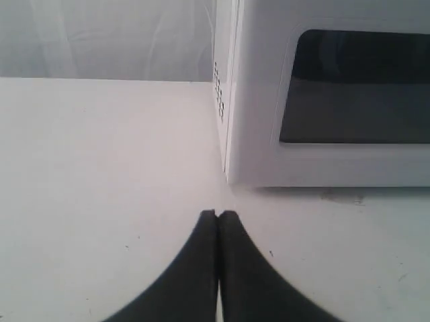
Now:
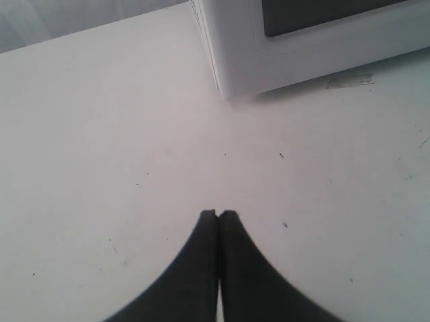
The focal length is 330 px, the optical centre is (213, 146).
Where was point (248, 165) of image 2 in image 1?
hidden
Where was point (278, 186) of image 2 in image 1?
hidden
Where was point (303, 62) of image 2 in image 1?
[307, 170]
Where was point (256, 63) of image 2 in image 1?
[266, 160]
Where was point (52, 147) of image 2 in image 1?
[52, 183]
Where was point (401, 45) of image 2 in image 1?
[393, 179]
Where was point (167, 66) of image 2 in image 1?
[180, 135]
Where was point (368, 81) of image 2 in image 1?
[359, 202]
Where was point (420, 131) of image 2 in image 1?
[400, 264]
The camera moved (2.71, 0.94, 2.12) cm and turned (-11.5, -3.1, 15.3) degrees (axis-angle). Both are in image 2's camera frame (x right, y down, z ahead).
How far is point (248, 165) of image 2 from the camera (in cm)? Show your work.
Same point in image 1: hidden, so can't triangulate
Depth by eye ≈ 31.8 cm
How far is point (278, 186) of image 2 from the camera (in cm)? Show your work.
Same point in image 1: hidden, so can't triangulate
Depth by eye ≈ 29.2 cm
